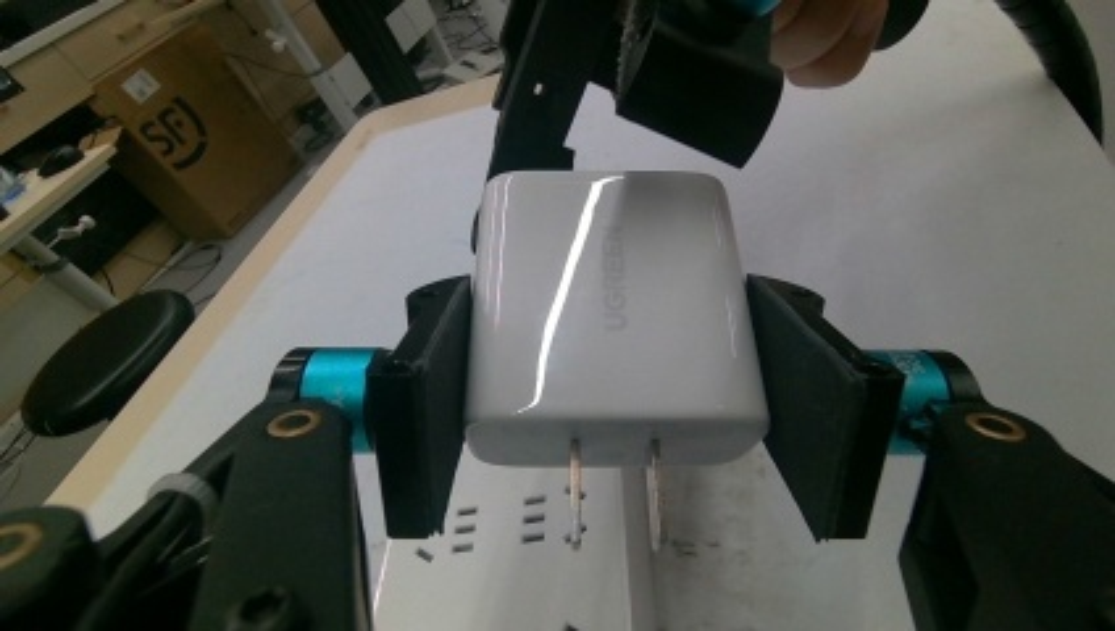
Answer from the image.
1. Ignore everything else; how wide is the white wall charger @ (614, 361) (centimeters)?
Around 4.6 cm, I'd say.
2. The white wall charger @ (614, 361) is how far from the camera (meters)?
I'd estimate 0.092 m.
